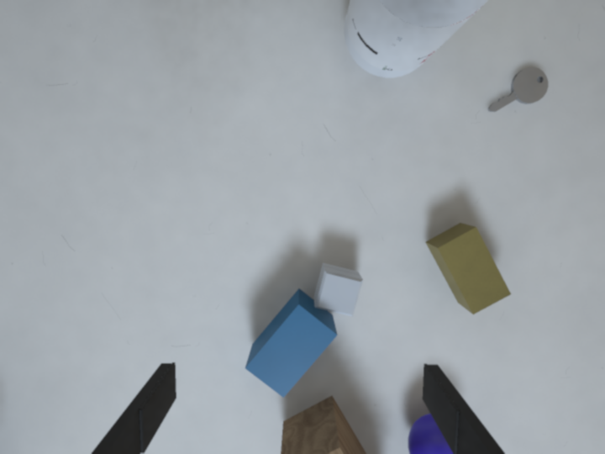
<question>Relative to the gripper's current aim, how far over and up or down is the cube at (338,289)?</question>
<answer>0.9 inches right, 0.3 inches up</answer>
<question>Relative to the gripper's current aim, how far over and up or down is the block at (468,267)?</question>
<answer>4.0 inches right, 0.8 inches up</answer>
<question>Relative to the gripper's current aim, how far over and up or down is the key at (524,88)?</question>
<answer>5.6 inches right, 5.2 inches up</answer>
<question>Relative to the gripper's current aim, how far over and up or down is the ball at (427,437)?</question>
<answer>3.1 inches right, 3.4 inches down</answer>
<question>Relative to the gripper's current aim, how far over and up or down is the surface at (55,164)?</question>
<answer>6.2 inches left, 3.3 inches up</answer>
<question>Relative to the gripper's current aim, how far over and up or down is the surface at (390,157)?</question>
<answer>2.3 inches right, 3.5 inches up</answer>
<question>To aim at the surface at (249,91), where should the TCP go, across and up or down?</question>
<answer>1.3 inches left, 5.1 inches up</answer>
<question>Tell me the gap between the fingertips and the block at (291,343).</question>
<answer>3.5 inches</answer>
